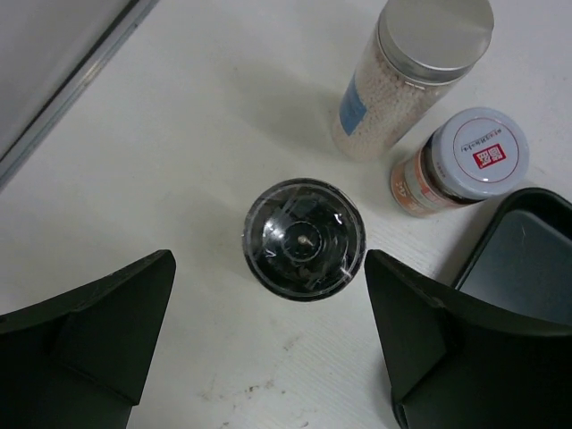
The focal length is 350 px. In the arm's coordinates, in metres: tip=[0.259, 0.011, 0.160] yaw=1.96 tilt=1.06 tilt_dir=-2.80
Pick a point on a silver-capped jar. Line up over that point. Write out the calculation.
Silver-capped jar: at (425, 44)
Going straight down, the gripper lands at: (266, 261)
Error right in the picture ≈ 0.080 m
Error up in the picture ≈ 0.108 m
Picture right, in the arm's axes = (cos(yaw), sin(yaw)) = (cos(1.96), sin(1.96)) = (-0.379, 0.925)
Picture up, in the arm's axes = (-sin(yaw), cos(yaw)) = (-0.925, -0.379)
Move = error right × picture right + error up × picture up = 0.080 × (-0.379, 0.925) + 0.108 × (-0.925, -0.379) = (-0.130, 0.033) m
New position = tip + move = (0.259, 0.011) + (-0.130, 0.033) = (0.129, 0.044) m
Distance to move = √((-0.130)² + 0.033²) = 0.134 m
Lined up to begin with (within 0.02 m)? 0.134 ≥ 0.02, so no
